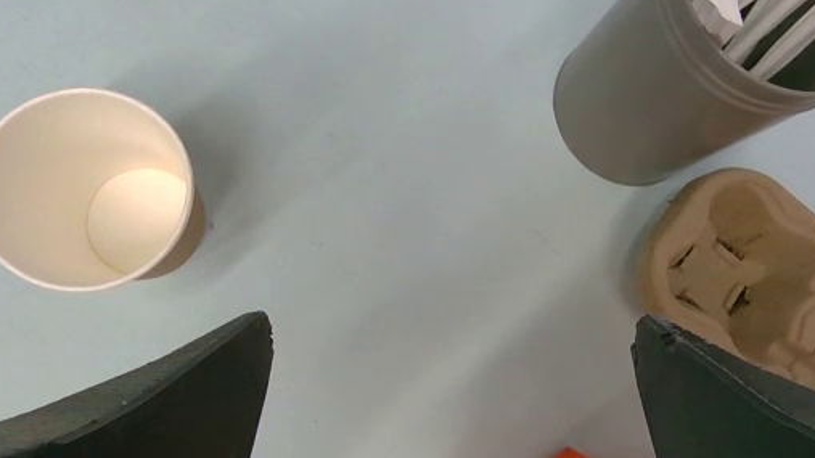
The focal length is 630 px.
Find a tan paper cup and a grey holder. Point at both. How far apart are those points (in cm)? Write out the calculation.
Tan paper cup: at (82, 184), depth ≈ 32.7 cm
Grey holder: at (650, 95), depth ≈ 30.5 cm
Gap across the image ≈ 29.3 cm
Depth gap = 32.7 - 30.5 = 2.2 cm
Straight-line distance = sqrt(gap across the image^2 + depth gap^2) = sqrt(29.3^2 + 2.2^2) = 29.4 cm
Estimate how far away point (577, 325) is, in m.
0.39
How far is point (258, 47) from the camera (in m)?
0.37
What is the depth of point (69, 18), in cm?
35.6
